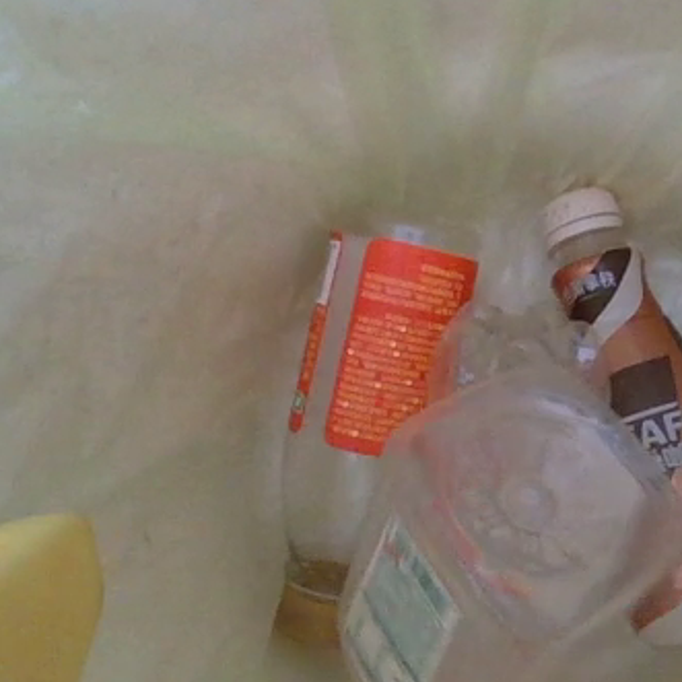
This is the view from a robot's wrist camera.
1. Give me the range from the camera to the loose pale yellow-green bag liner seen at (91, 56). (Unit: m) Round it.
0.15 m
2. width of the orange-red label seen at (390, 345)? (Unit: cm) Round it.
3 cm
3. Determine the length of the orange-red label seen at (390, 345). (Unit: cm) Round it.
7 cm
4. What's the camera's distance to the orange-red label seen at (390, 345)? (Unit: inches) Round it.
11 in
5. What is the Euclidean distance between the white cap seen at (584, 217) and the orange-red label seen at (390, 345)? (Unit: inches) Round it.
4 in
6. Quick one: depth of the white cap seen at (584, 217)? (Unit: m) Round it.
0.31 m
